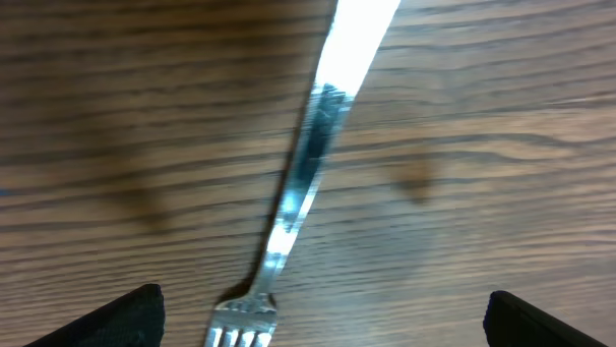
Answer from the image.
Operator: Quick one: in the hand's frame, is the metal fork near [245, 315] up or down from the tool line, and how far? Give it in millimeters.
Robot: 31 mm down.
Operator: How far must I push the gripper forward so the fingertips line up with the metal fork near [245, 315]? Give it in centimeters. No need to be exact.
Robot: ~2 cm.
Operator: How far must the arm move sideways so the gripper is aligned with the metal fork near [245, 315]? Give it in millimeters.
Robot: 31 mm to the left.
